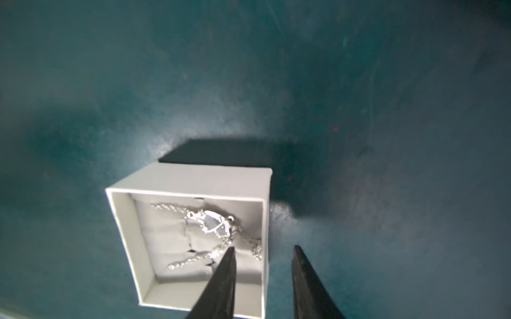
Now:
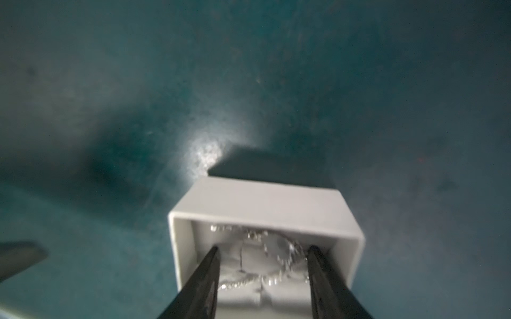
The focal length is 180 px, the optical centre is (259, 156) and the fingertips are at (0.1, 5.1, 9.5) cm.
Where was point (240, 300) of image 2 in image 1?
[194, 273]
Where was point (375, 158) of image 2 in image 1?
[298, 133]
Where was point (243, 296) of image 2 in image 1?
[196, 270]
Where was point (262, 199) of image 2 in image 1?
[197, 178]
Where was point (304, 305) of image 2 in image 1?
[253, 275]
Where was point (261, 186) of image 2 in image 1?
[199, 167]
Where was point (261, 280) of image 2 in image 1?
[209, 256]
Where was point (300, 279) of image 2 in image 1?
[246, 254]
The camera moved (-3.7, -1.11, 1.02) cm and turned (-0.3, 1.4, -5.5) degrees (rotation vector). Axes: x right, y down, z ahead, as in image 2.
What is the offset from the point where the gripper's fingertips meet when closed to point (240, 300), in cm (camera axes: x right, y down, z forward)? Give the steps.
Same point in image 1: (194, 273)
Lens distortion: small
Without the rotation = (194, 273) rotated by (0.3, -1.4, 5.5) degrees = (178, 266)
Parallax in x = 178 − 240 = -62 px
Pixels from centre = 178 − 259 = -81 px
Depth = (focal length × move right − pixels from centre × move ahead) ÷ parallax = (180 × (-3.7) − (-81) × 1.02) ÷ (-62) = (-666 − (-82.62)) ÷ (-62) = -583.38 ÷ (-62) = 9.4 cm
Right of the camera ≈ -1.0 cm
Down from the camera ≈ 7.1 cm
Offset = (right, down, depth) − fingertips = (-1.0, 7.1, 9.4) − (0.1, 5.1, 9.5) = (-1.1, 2.0, -0.1) cm
Between the fingers? maybe
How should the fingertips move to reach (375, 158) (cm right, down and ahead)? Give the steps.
Same point in image 1: (298, 133)
Lens distortion: small
Without the rotation = (298, 133) rotated by (0.3, -1.4, 5.5) degrees = (296, 136)
Parallax in x = 296 − 375 = -79 px
Pixels from centre = 296 − 259 = 37 px
Depth = (focal length × move right − pixels from centre × move ahead) ÷ parallax = (180 × (-3.7) − 37 × 1.02) ÷ (-79) = (-666 − 37.74) ÷ (-79) = -703.74 ÷ (-79) = 8.9 cm
Right of the camera = (x − centre x) × depth ÷ focal length = (375 − 259) × 8.9 ÷ 180 = 5.7 cm
Down from the camera = (y − centre y) × depth ÷ focal length = (158 − 156) × 8.9 ÷ 180 = 0.1 cm
Offset = (right, down, depth) − fingertips = (5.7, 0.1, 8.9) − (0.1, 5.1, 9.5) = (5.6, -5.0, -0.6) cm
Between the fingers? no
